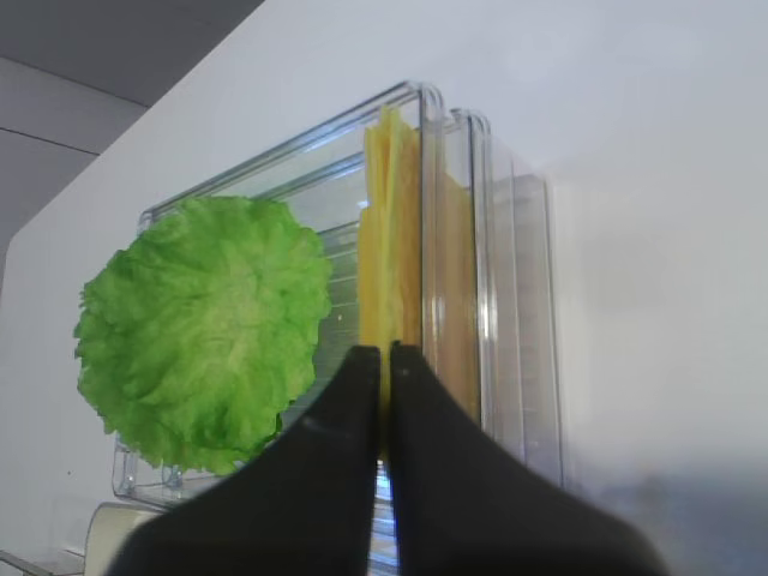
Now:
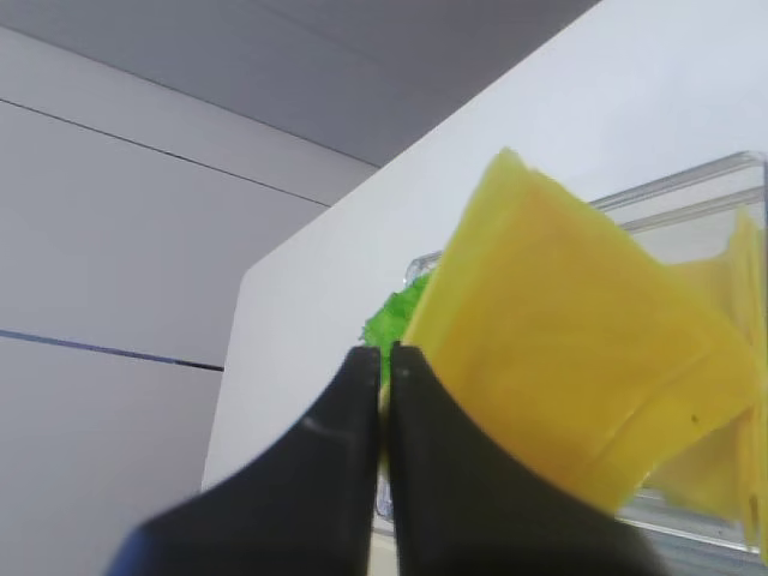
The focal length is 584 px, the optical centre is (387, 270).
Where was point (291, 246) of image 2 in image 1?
[56, 206]
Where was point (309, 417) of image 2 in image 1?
on the gripper
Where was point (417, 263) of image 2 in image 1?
[148, 215]
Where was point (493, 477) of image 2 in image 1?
on the gripper
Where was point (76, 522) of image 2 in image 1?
out of view
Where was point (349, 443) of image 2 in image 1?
on the gripper
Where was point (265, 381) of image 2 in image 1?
[36, 361]
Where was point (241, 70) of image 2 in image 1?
out of view
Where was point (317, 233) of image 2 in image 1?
[83, 190]
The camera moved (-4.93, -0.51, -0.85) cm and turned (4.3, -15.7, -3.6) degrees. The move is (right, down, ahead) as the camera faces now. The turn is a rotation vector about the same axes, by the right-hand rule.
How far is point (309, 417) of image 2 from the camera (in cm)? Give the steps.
Match in image 1: it moves with the camera, so can't triangulate
Estimated depth: about 8.8 cm
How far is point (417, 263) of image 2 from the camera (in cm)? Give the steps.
Match in image 1: (148, 215)
Lens distortion: small
With the camera's turn undone = (148, 215) rotated by (-4.3, 15.7, 3.6) degrees = (323, 252)
Disparity in x = 323 - 417 = -94 px
Pixels from centre = 323 - 387 = -64 px
Depth = (focal length * move right - pixels from centre * move ahead) / disparity = (584 * (-4.93) - (-64) * (-0.85)) / (-94) = (-2879.12 - 54.4) / (-94) = -2933.52 / (-94) = 31.2 cm
